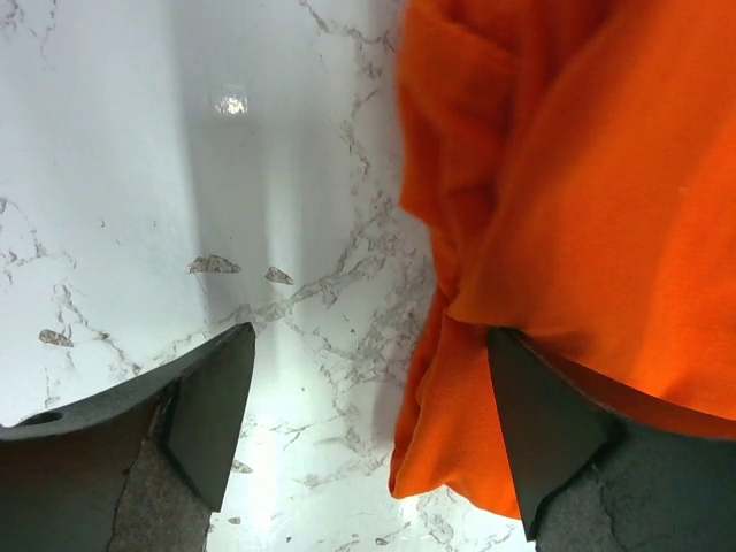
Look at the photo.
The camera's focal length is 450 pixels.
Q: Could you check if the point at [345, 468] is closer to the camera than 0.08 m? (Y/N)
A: N
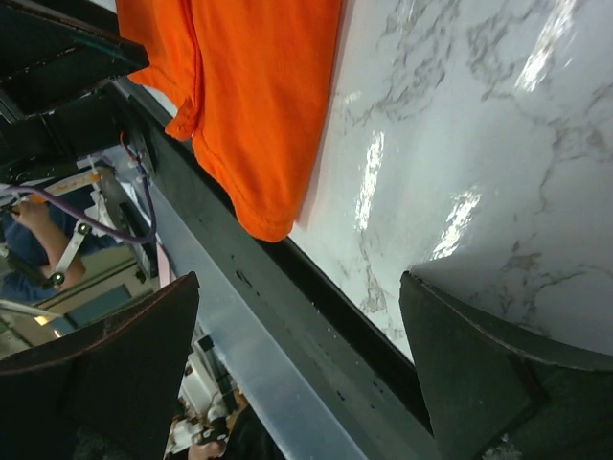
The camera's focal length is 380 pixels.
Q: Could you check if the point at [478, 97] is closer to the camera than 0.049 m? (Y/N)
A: N
